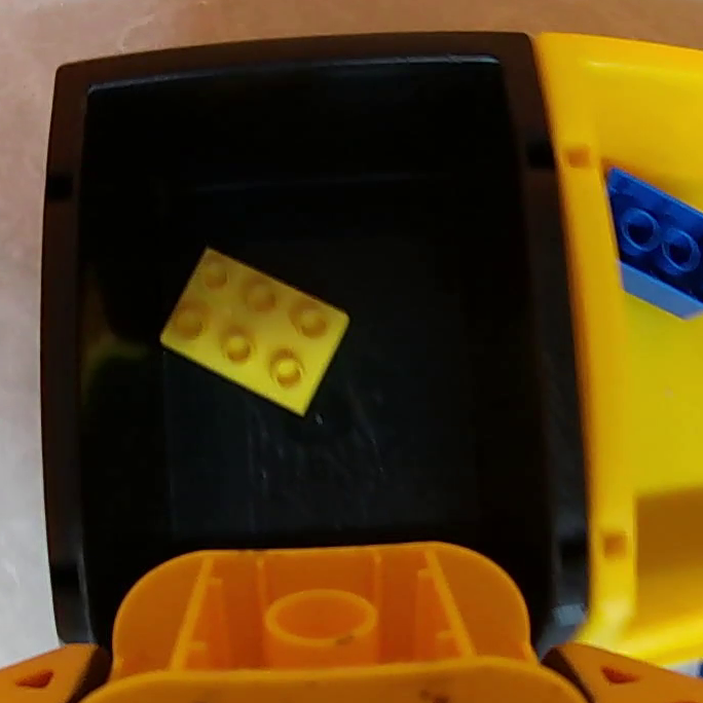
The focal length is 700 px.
> Is a rightward move in the image the correct choice for getting from the yellow brick at pixel (241, 324) to the blue brick at pixel (669, 247)?
yes
> Turned a quarter turn counterclockwise, would the yellow brick at pixel (241, 324) sit above the blue brick at pixel (669, 247) in the picture?
no
